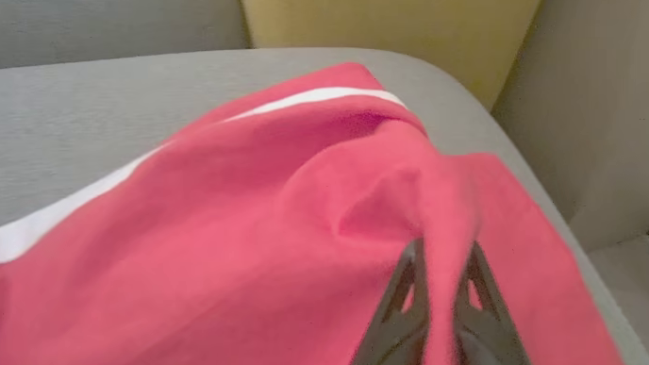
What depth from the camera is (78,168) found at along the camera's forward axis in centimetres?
27.4

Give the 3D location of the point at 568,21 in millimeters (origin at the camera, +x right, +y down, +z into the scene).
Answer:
(279, -190, 504)

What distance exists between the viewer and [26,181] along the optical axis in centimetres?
26.7

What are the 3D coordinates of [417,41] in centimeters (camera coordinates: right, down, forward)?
(9.4, -14.4, 47.4)

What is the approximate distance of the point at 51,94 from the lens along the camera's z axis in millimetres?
317

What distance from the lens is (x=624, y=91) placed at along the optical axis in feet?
1.46

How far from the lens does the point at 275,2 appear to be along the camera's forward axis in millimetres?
474

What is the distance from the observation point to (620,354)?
204 mm

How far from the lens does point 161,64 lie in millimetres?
345

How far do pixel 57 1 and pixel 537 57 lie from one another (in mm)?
508

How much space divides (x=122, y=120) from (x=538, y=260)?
24.6cm

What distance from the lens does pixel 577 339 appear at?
19.1 centimetres

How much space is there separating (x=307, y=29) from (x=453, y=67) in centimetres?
16.1

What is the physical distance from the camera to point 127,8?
47.9cm

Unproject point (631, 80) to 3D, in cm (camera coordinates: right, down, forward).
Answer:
(31.5, -10.9, 43.4)
